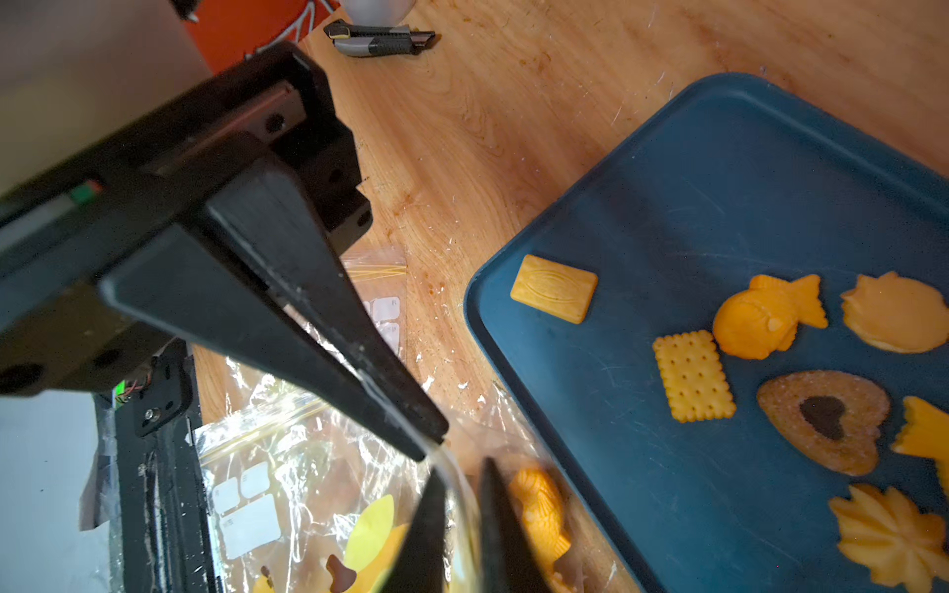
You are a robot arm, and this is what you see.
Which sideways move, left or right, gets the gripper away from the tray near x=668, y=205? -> Left.
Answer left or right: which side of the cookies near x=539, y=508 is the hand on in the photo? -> Left.
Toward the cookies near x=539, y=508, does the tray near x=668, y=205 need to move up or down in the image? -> Down.
